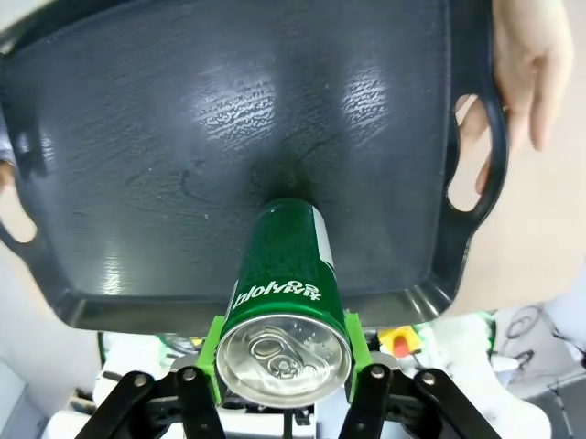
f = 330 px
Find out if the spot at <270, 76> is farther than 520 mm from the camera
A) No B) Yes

A

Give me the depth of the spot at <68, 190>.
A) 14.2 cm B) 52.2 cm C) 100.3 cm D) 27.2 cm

D

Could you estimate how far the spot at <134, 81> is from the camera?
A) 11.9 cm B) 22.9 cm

B

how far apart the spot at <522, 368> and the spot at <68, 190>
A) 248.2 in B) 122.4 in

B

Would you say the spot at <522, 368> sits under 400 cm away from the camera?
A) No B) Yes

B

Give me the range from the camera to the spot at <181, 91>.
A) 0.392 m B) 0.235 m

B

